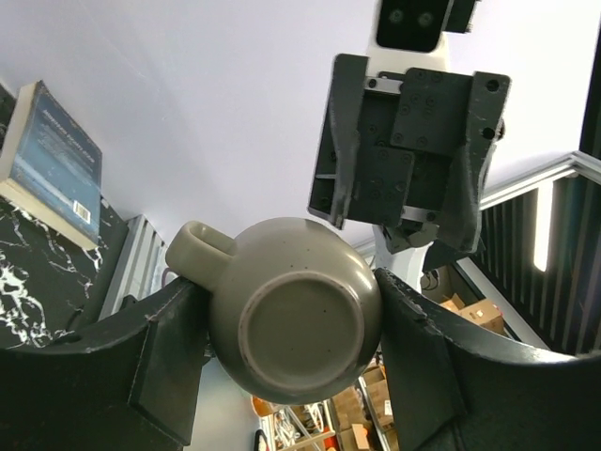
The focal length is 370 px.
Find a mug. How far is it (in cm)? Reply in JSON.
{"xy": [295, 307], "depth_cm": 11.0}
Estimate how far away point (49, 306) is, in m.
0.405
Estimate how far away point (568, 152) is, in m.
0.828
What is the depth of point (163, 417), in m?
0.089
